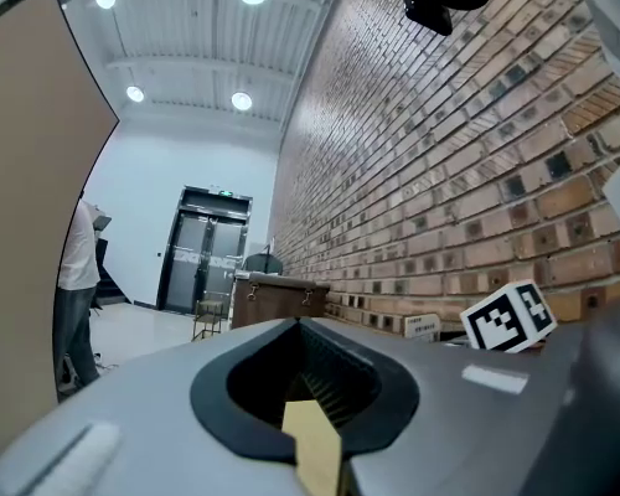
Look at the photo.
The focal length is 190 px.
The surface at (x=212, y=189) has a depth from the camera of 14 ft.
The surface at (x=329, y=273) sits 3 ft from the camera.
When the surface at (x=298, y=205) and the surface at (x=158, y=135) are compared by distance to the camera, the closer is the surface at (x=298, y=205).
The camera depth at the surface at (x=350, y=191) is 3 ft.
Weighing the surface at (x=394, y=332) against the surface at (x=184, y=316) for camera distance, the nearer is the surface at (x=394, y=332).
